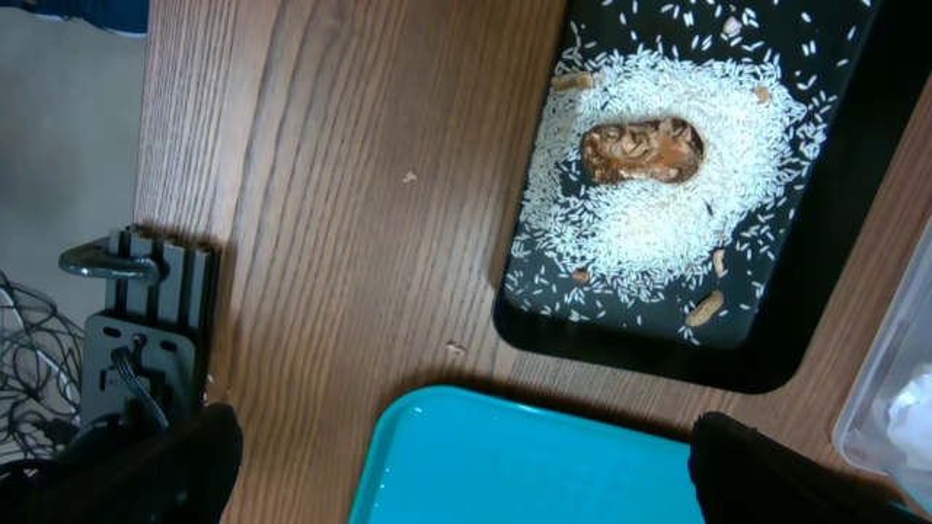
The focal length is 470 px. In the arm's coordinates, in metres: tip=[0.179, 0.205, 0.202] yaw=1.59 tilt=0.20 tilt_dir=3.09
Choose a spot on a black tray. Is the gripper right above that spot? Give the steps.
Black tray: pixel (749, 361)
Where the gripper would land: (462, 231)
Offset right in the picture ~ 0.188 m
Offset up in the picture ~ -0.082 m
Picture right, in the arm's axes = (cos(yaw), sin(yaw)) = (cos(1.59), sin(1.59)) = (-0.019, 1.000)
Picture up, in the arm's axes = (-sin(yaw), cos(yaw)) = (-1.000, -0.019)
Move = offset right * picture right + offset up * picture up = 0.188 * (-0.019, 1.000) + (-0.082) * (-1.000, -0.019) = (0.078, 0.190) m
New position = tip + move = (0.179, 0.205) + (0.078, 0.190) = (0.257, 0.395) m
Length of the move = sqrt(0.078**2 + 0.190**2) = 0.205 m
Lined up (within 0.02 m)? 0.205 >= 0.02, so no
